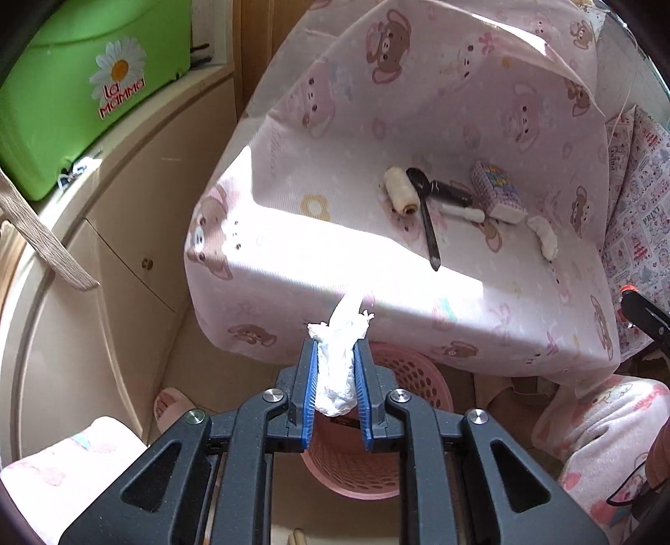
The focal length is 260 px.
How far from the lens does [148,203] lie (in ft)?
1.07

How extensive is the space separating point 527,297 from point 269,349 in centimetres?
36.7

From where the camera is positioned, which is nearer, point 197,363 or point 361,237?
point 361,237

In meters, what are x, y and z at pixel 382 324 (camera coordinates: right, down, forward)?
(0.038, 0.035, 0.198)

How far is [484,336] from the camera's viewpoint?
0.607 feet

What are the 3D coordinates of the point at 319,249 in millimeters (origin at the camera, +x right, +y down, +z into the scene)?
(-10, -23, 195)

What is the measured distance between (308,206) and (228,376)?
1.554ft

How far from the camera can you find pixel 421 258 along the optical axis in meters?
0.20

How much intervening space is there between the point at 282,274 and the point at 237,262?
0.04 metres

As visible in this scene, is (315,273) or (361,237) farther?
(361,237)

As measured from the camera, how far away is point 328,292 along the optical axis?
18.1 centimetres

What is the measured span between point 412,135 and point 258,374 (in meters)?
0.54

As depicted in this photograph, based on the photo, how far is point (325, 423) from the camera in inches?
19.66

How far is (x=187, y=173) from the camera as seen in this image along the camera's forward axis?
15.97 inches

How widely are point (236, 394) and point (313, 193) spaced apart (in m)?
0.48

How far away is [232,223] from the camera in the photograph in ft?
0.64

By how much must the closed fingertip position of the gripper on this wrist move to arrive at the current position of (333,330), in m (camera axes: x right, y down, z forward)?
(0.000, -0.007, 0.007)

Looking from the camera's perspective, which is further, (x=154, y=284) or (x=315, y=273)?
(x=154, y=284)

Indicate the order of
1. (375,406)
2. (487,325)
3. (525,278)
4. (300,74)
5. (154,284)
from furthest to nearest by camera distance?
(154,284) > (300,74) > (525,278) > (487,325) > (375,406)

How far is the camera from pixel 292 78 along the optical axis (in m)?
0.25

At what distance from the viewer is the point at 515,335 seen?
0.18 meters

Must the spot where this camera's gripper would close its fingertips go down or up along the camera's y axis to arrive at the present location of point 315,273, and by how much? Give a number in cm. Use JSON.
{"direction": "up", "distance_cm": 4.0}

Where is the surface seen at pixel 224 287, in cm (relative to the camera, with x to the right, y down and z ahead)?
(-9.4, 0.7, 20.8)

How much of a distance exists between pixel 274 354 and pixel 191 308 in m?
0.31

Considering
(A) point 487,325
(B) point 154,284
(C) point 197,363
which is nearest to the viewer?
(A) point 487,325

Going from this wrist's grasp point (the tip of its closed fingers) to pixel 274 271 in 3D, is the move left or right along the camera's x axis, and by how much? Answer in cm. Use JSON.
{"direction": "left", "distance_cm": 4.2}

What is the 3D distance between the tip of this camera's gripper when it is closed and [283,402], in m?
0.06
